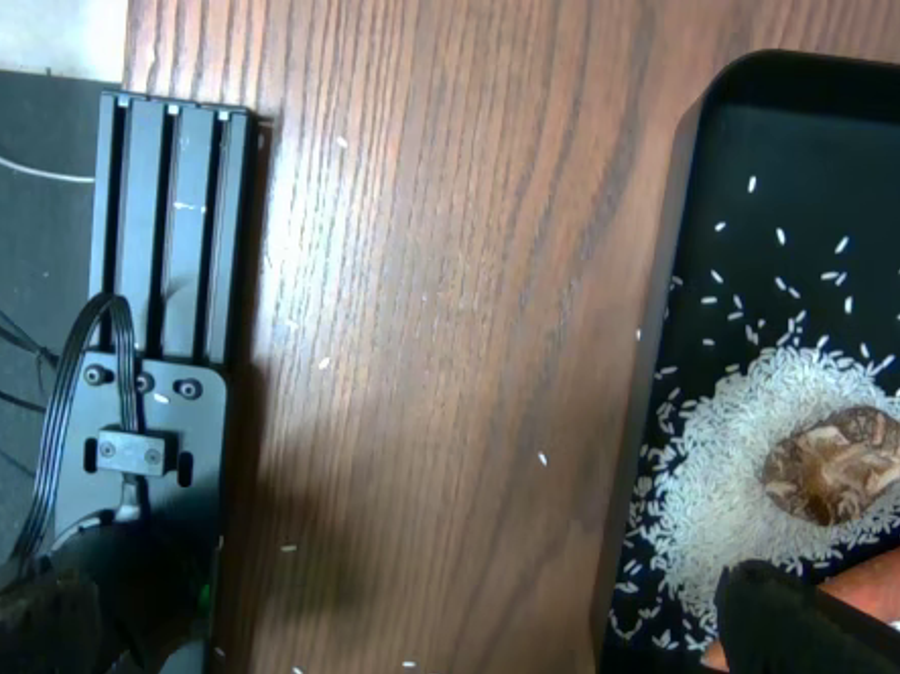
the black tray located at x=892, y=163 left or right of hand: Right.
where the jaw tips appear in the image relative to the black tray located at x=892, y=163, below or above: Below.
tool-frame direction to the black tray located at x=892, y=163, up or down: Up.
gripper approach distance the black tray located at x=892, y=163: 0.212m.
